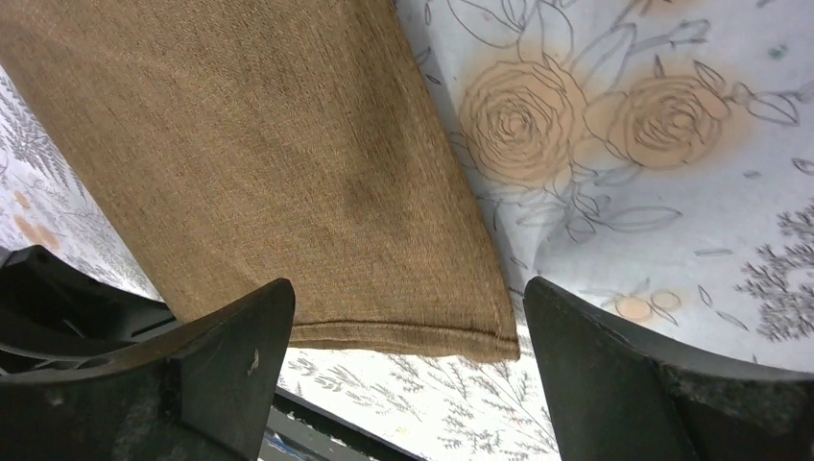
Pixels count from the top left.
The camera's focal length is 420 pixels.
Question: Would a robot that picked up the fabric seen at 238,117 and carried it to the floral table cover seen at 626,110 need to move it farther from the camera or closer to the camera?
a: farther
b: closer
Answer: b

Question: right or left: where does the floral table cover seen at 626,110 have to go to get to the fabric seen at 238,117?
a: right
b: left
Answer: b

